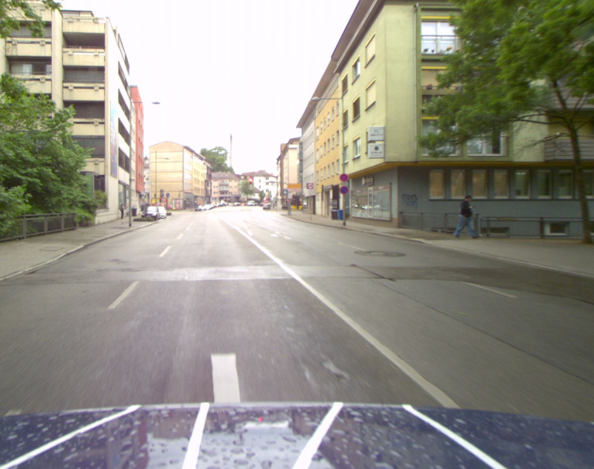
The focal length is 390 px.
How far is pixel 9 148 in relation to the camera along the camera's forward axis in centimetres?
1669

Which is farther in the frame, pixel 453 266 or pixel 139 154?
pixel 139 154

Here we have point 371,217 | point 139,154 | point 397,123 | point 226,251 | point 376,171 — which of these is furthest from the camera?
point 139,154

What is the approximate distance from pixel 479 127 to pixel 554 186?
1464 cm

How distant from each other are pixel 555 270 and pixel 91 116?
33.0 metres

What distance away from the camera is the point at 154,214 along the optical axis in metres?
38.3

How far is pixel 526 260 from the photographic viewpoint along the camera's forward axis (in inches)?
525

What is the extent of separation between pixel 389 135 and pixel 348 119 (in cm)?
1045

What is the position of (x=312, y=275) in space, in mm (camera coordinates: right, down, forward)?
(220, 897, 9175)

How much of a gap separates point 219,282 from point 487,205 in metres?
22.1

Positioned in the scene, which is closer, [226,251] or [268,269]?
[268,269]

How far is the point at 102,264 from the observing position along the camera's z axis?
35.0 feet

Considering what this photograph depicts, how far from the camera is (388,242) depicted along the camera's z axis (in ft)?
58.7

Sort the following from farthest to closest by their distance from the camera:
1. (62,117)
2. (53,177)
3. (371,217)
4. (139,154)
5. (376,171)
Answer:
(139,154) → (371,217) → (376,171) → (53,177) → (62,117)

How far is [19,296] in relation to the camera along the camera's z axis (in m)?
6.77

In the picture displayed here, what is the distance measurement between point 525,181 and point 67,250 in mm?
26001

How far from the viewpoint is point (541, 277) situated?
1067 centimetres

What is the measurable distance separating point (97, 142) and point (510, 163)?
97.1 ft

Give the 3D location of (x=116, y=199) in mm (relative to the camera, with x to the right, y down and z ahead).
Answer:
(-17356, -3279, 34641)

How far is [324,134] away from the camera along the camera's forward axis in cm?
4948

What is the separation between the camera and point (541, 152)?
25.8 meters

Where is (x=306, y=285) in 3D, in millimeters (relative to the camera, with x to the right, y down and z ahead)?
(68, 987, 8177)

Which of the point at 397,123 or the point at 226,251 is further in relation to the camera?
the point at 397,123
